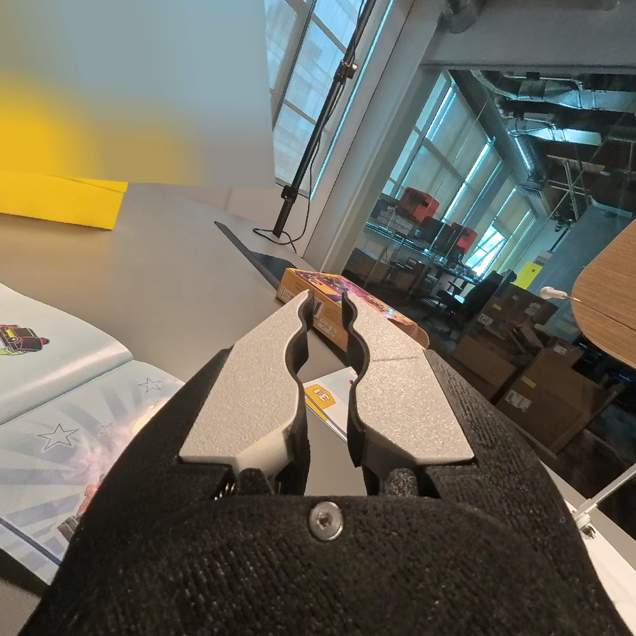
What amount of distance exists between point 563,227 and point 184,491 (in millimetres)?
6396

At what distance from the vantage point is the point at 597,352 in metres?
3.49

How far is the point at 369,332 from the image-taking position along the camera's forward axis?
0.10 metres

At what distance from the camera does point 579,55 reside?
1.97 meters

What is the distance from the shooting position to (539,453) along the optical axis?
1.98m

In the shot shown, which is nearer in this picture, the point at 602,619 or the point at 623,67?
the point at 602,619

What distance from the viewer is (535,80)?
2.72 m

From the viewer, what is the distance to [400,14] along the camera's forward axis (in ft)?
9.26

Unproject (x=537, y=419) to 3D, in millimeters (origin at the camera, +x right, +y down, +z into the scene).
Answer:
(1656, 757, 2103)

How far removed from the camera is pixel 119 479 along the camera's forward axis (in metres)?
0.06

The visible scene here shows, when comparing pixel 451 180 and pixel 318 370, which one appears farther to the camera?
pixel 451 180

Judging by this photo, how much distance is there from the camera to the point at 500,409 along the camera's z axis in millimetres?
2274

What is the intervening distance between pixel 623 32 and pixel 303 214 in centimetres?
278.4

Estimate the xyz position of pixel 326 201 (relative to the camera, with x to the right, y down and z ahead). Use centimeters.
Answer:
(12.0, -143.2, 353.4)

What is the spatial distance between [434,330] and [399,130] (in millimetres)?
2369

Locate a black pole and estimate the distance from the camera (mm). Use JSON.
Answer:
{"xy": [312, 142], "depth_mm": 742}

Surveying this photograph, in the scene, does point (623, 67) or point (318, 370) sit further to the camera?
point (623, 67)

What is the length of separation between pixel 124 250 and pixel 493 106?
4.84 m

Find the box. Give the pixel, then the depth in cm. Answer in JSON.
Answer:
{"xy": [329, 316], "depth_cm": 35.5}

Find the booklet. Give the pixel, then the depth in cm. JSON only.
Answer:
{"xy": [331, 396], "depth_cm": 26.0}
